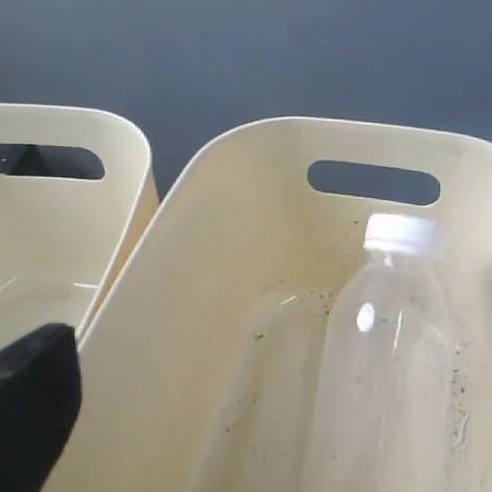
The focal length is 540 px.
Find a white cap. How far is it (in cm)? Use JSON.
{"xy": [405, 234], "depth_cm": 30.8}
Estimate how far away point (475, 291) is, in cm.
30.6
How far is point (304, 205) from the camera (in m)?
0.329
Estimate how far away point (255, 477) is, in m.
0.298
